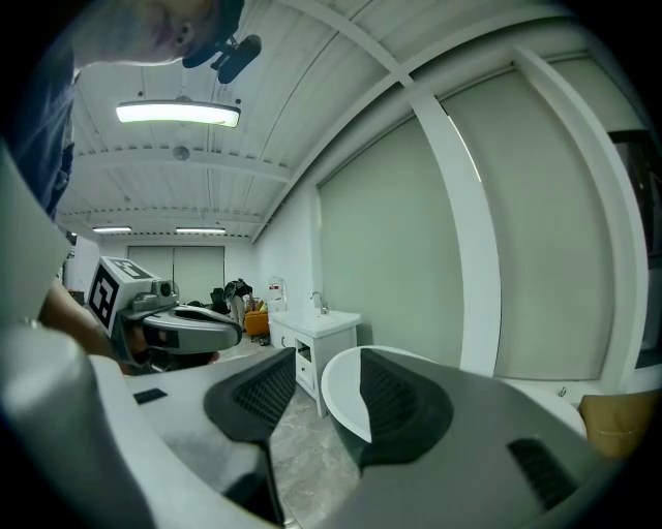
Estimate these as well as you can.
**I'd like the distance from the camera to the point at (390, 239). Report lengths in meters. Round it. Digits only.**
1.2

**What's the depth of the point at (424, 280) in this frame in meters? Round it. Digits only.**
1.0

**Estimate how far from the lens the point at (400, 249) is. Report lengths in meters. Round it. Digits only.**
1.1

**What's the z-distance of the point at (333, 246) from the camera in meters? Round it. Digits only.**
1.8

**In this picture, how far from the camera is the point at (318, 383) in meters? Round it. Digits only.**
1.0

